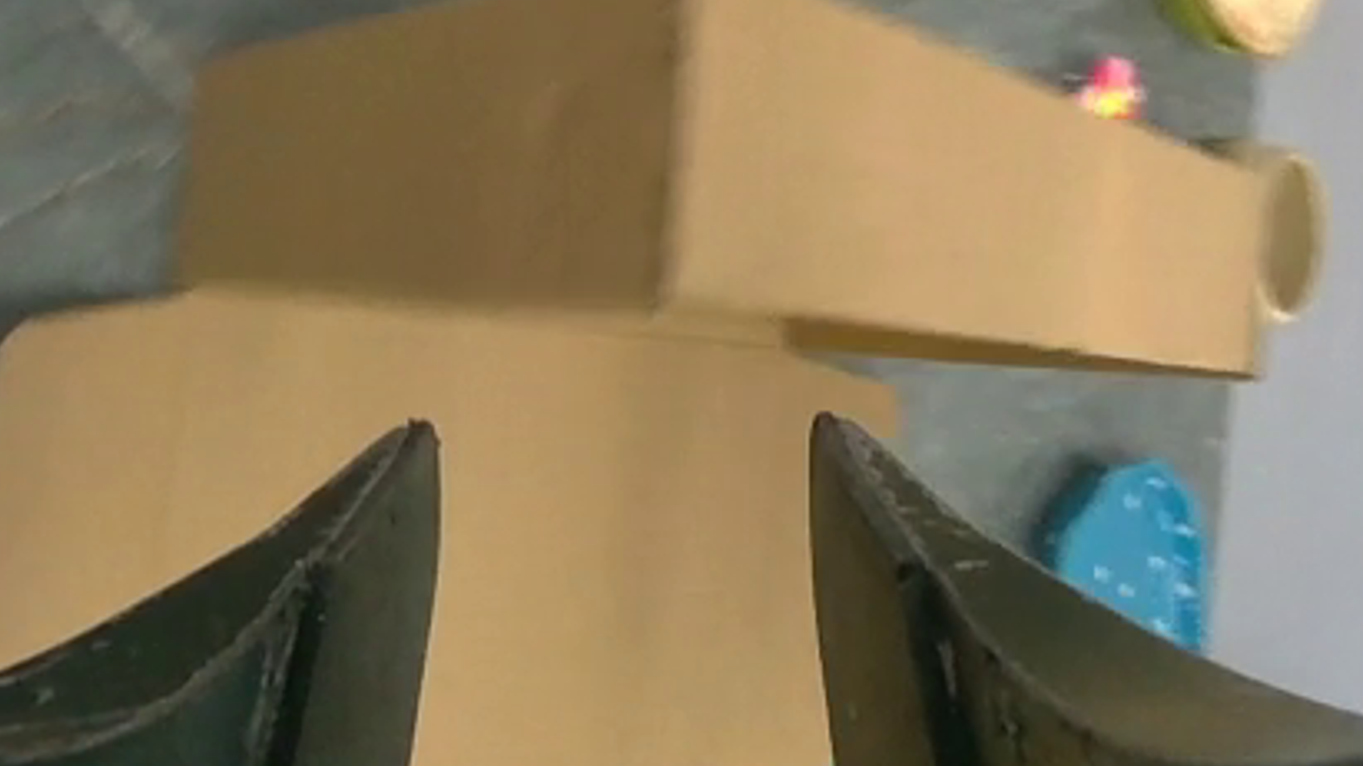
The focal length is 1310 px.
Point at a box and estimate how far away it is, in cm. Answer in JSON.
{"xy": [694, 144], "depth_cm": 21.8}
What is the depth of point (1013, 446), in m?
0.644
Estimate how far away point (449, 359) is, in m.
0.403
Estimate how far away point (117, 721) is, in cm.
6.6
